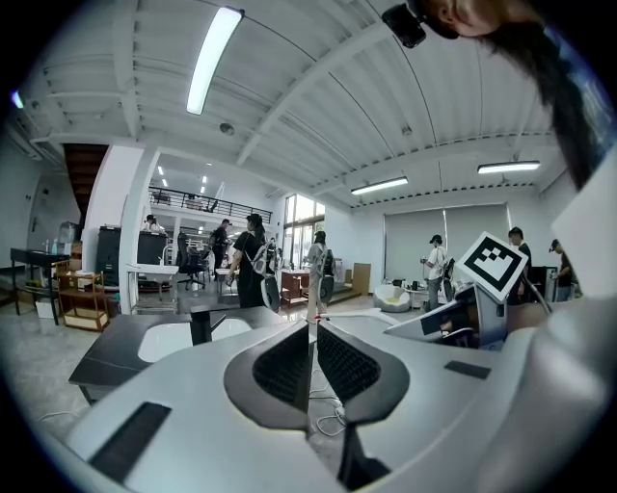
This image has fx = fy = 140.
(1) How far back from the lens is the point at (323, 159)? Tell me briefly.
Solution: That's 2.39 m.
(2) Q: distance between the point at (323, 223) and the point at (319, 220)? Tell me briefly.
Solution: Around 0.26 m.
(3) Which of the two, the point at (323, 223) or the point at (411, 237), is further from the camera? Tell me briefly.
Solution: The point at (323, 223) lies farther out.
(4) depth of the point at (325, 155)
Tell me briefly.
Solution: Its depth is about 2.28 m.
